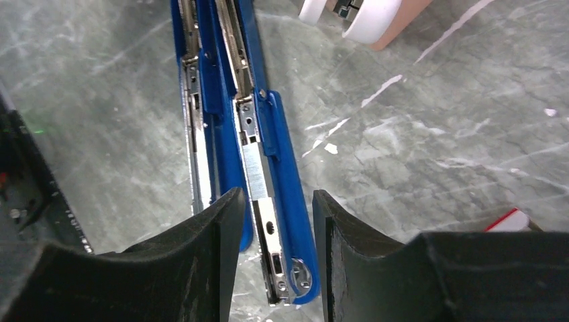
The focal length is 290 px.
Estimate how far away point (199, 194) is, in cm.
20.5
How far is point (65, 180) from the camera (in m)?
0.302
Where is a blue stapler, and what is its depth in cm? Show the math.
Position in the image: (239, 147)
Endpoints: (189, 163), (290, 139)
Size in the image = √((290 − 189)² + (163 − 139)²) = 104 px
Physical size ≈ 7.3 cm
Distance = focal length × physical size / size in the image = 290 × 7.3 / 104 = 20.4 cm
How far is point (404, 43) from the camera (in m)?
0.180
